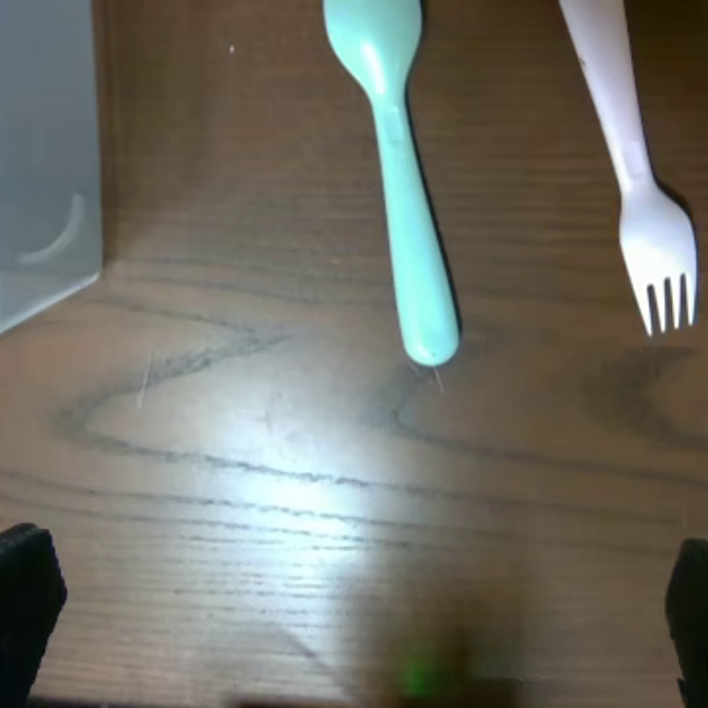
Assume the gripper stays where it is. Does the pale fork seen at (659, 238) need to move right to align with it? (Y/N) N
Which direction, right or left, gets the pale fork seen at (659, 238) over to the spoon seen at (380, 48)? left
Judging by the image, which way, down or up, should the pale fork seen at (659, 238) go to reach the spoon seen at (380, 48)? up
